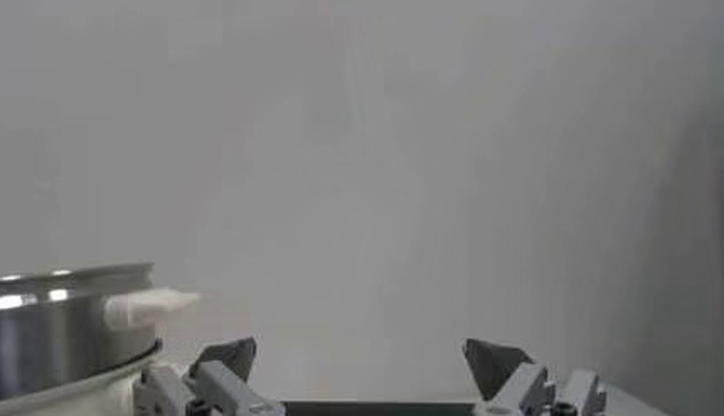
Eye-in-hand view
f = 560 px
Tell me the distance between the camera and the spot at pixel (206, 9). (in inches)

Around 28.1 inches.

Is the spot at pixel (81, 26) more distant from the camera than 20 inches? Return a boolean.

True

Give the depth of the spot at pixel (46, 214) relative to the camera. (in inches)

Around 27.4 inches.

What's the straight distance from the spot at pixel (46, 214) over to the spot at pixel (206, 9)? (in inches)

Around 13.2 inches.

Along the viewing direction, how far away is the spot at pixel (81, 202)? (in inches)

Around 27.6 inches.

What is the Euclidean distance between the spot at pixel (403, 290) and the spot at pixel (81, 26)? (in inches)

Around 21.1 inches.

how far apart the spot at pixel (674, 374) and the spot at pixel (81, 202)
(in inches)

Around 31.7 inches.

Is it more than 50 inches from the camera to the spot at pixel (674, 374)? Return a boolean.

False

